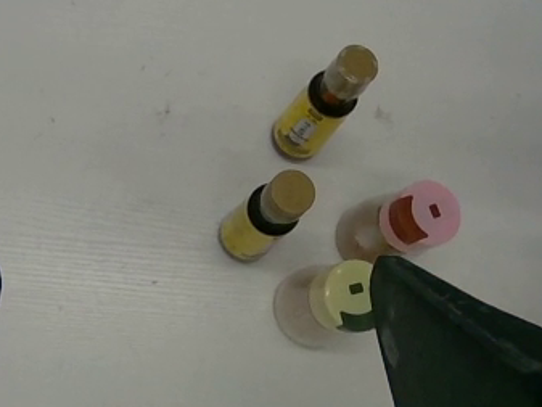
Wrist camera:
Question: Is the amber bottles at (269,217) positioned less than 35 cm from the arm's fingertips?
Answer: yes

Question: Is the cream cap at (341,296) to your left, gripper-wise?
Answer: no

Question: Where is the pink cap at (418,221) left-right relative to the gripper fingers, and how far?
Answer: About 14.8 cm right.

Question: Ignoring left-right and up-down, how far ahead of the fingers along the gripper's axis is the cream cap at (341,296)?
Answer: 12.5 cm or so.

